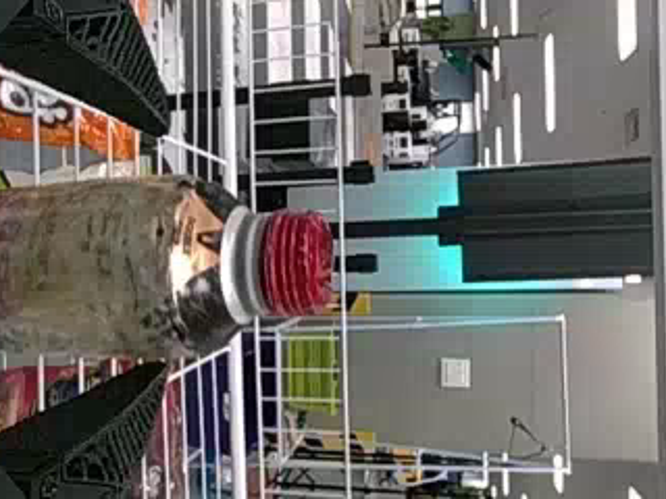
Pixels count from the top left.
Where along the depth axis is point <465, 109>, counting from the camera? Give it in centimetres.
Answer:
From the lens, point <465, 109> is about 827.6 cm away.
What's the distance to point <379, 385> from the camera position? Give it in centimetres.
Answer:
Relative to the camera, point <379, 385> sits at a depth of 196.5 cm.
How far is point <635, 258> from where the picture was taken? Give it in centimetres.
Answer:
The estimated depth of point <635, 258> from the camera is 117.0 cm.
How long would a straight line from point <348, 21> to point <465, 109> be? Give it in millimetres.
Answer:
Straight-line distance, point <348, 21> to point <465, 109>: 3382 mm.
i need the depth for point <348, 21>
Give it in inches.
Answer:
In this image, the depth of point <348, 21> is roughly 227.5 in.
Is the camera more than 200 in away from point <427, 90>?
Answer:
Yes.
